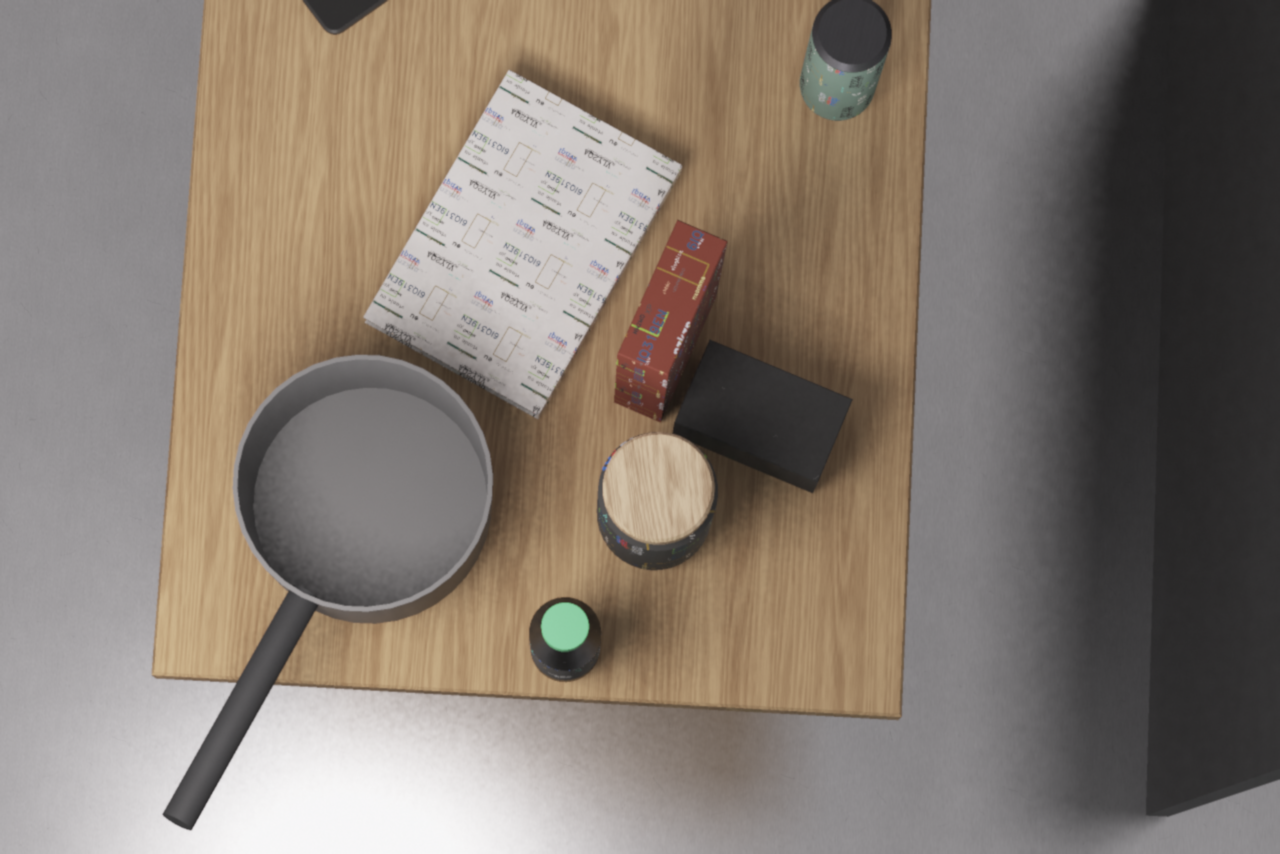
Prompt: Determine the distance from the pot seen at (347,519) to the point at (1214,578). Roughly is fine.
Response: I get 0.8 m.

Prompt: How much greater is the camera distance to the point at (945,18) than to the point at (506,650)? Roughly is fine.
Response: Roughly 0.8 m farther from the camera.

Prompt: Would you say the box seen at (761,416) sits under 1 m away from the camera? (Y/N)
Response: N

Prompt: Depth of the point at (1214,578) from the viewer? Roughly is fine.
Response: About 2.8 m.

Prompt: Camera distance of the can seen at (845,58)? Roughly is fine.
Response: Around 2.3 m.

